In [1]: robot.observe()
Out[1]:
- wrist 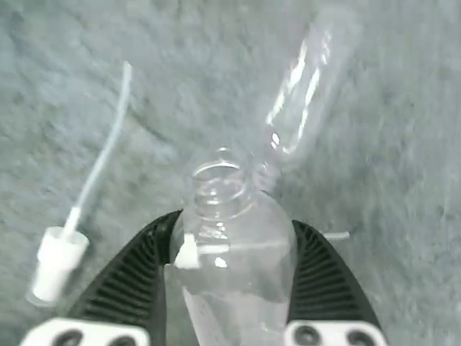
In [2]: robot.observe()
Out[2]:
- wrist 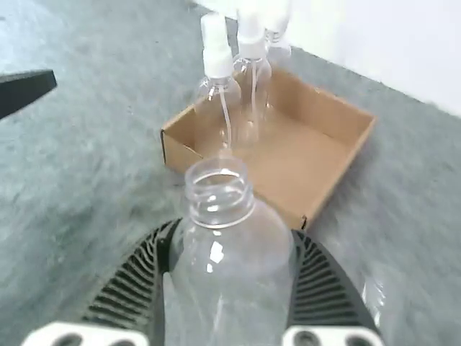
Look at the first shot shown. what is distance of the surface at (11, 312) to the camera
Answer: Looks like 7.8 in.
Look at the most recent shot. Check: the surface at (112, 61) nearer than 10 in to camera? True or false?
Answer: false
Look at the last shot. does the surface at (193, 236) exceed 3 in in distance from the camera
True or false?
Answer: true
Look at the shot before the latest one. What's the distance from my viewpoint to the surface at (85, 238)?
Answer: About 7.9 in.
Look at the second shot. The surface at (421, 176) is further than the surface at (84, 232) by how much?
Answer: Close to 2.6 in.
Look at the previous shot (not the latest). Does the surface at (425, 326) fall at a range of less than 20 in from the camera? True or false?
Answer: true
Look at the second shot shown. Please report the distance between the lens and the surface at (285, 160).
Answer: Around 13.3 in.
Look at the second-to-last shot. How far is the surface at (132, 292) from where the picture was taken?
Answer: 3.5 in or so.
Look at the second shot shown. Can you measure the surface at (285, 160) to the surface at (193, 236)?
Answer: About 9.3 in.
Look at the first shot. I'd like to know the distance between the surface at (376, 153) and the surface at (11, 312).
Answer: About 10.2 in.
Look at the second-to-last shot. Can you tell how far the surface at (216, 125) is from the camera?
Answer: Approximately 8.5 in.
